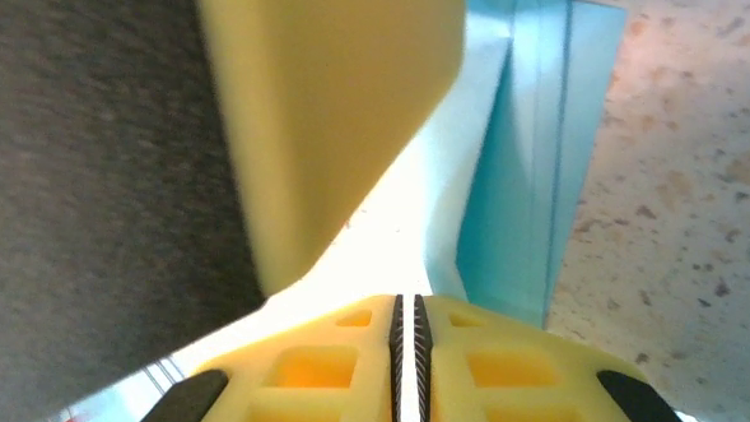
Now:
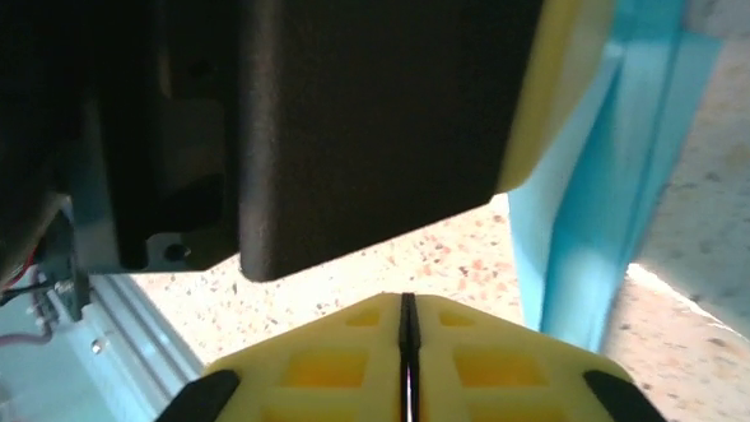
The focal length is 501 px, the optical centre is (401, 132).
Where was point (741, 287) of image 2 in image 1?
[695, 348]
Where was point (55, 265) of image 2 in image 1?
hidden
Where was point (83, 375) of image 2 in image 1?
hidden
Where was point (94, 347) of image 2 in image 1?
hidden
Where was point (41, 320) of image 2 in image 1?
hidden
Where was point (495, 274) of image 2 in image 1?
hidden
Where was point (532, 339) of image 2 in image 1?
on the gripper
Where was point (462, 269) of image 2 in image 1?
hidden
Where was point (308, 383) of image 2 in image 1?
on the gripper
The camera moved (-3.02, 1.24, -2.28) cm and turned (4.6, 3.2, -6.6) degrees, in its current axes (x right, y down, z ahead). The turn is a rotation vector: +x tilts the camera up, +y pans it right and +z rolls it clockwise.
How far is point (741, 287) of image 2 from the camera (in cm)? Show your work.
Same point in image 1: (695, 348)
Lens distortion: small
Without the rotation = (695, 348) rotated by (-4.6, -3.2, 6.6) degrees = (641, 422)
Disparity in y = 422 - 287 = 135 px
Pixels from centre = 422 - 132 = 290 px
Depth = (focal length * move down - pixels from centre * move ahead) / disparity = (501 * 1.24 - 290 * (-2.28)) / 135 = (621.24 - (-661.2)) / 135 = 1282.44 / 135 = 9.5 cm
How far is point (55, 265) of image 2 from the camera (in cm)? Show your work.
Same point in image 1: hidden, so can't triangulate
Depth ≈ 39.1 cm
